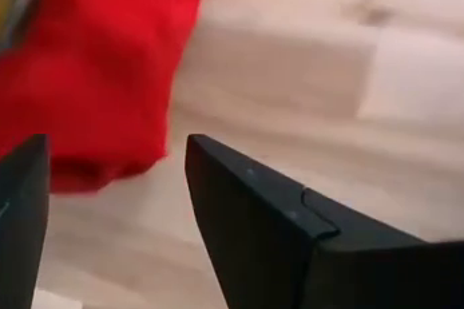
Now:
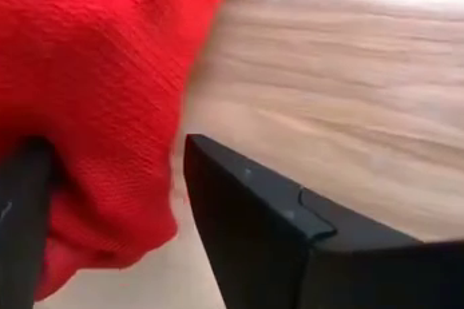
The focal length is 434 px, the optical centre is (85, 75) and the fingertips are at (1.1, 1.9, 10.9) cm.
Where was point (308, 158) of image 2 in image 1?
[220, 108]
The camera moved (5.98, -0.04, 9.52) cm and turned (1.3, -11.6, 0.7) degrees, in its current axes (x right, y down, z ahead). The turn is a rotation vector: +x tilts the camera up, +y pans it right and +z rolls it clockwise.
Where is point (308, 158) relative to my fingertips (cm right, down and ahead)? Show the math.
Same point in image 1: (220, 108)
Lens distortion: small
With the camera's turn undone = (220, 108) rotated by (-1.3, 11.6, -0.7) degrees = (325, 119)
Shift in y = 119 - 158 = -39 px
Pixels from centre = 119 - 75 = 44 px
Depth = (focal length × move down - pixels from centre × move ahead) / shift = (434 × (-0.04) - 44 × 9.52) / (-39) = (-17.36 - 418.88) / (-39) = -436.24 / (-39) = 11.2 cm
Right of the camera = (x - centre x) × depth / focal length = (308 - 85) × 11.2 / 434 = 5.8 cm
Down from the camera = (y - centre y) × depth / focal length = (158 - 75) × 11.2 / 434 = 2.1 cm
From the fingertips = (right, down, depth) - fingertips = (5.8, 2.1, 11.2) - (1.1, 1.9, 10.9) = (4.7, 0.2, 0.3) cm
Between the fingers? maybe
